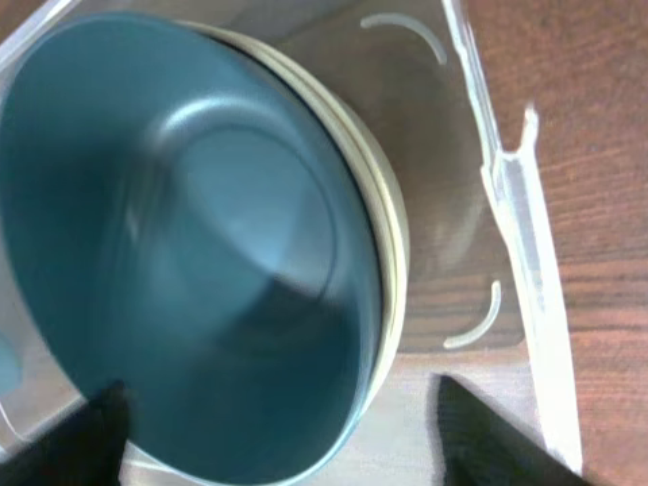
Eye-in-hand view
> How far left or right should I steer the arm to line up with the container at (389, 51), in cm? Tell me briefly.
Roughly 4.8 cm right for the container at (389, 51).
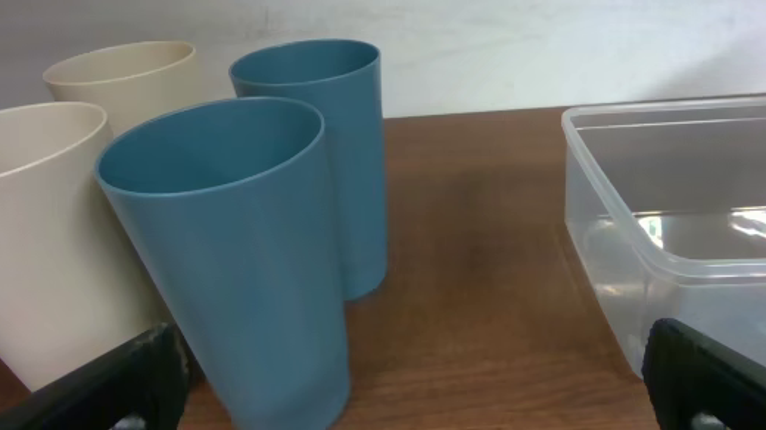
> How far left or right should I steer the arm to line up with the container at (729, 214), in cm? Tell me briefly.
Roughly 26.3 cm right for the container at (729, 214).
